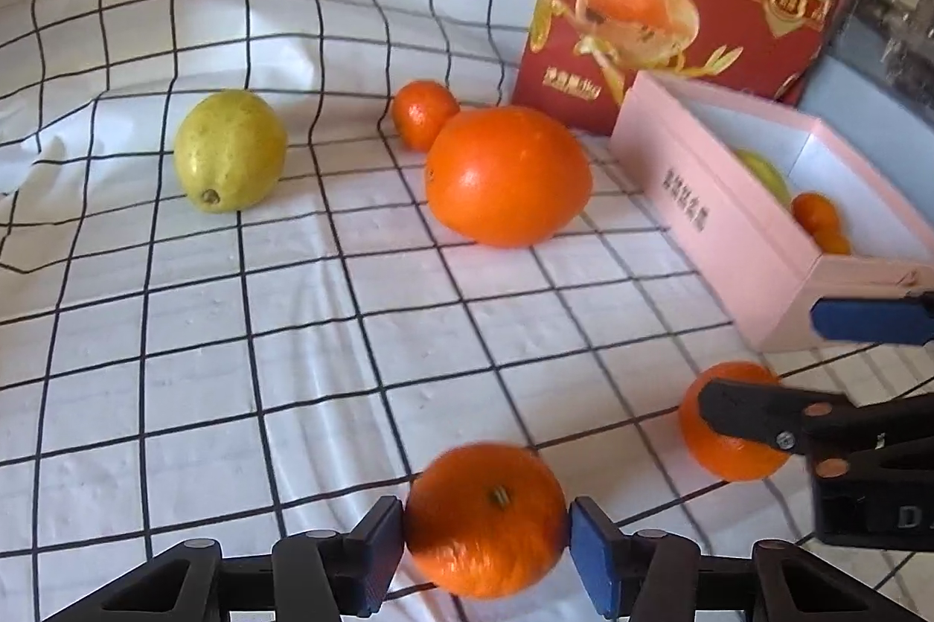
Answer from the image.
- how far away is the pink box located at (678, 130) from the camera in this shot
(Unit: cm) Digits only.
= 30
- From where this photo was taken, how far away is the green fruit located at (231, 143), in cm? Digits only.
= 22
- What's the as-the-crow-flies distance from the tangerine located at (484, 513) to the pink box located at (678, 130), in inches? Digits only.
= 11
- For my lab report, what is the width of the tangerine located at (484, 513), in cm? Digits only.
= 4
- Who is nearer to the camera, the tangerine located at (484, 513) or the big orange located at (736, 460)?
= tangerine
